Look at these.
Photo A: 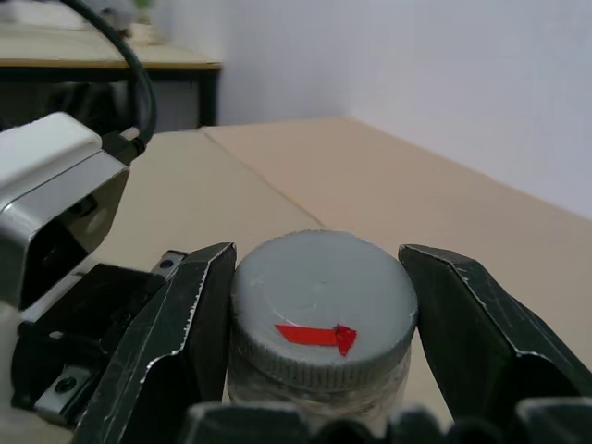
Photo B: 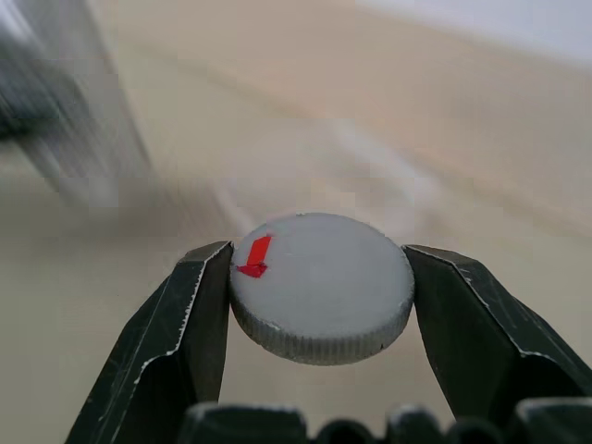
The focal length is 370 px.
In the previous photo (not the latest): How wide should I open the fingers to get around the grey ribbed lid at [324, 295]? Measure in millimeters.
Approx. 41 mm
